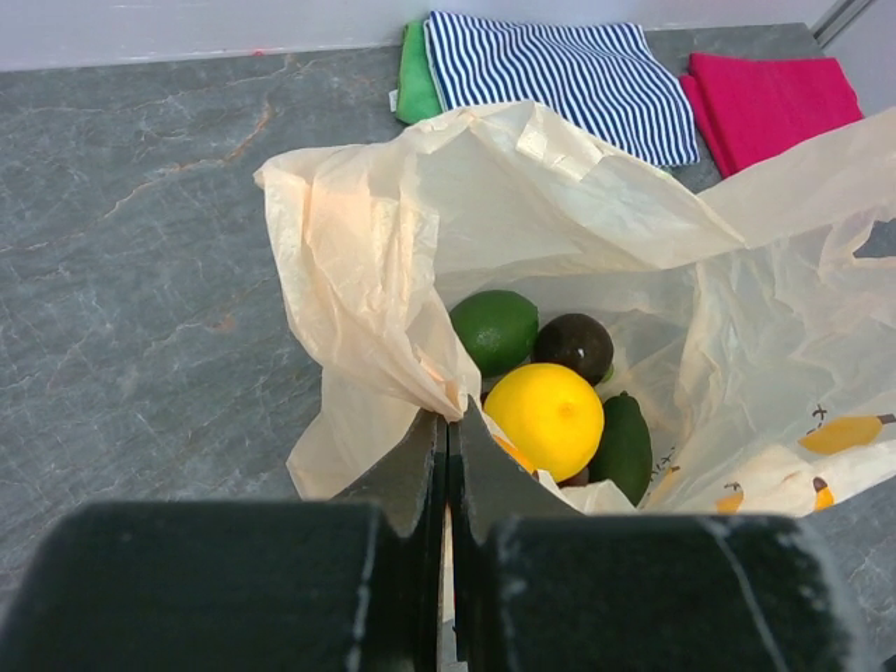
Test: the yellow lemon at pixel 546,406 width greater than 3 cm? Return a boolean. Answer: True
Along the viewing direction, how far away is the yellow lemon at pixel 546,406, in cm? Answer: 33.5 cm
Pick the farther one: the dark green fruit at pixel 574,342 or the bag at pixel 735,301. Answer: The dark green fruit
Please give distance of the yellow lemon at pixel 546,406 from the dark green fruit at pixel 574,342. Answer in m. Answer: 0.100 m
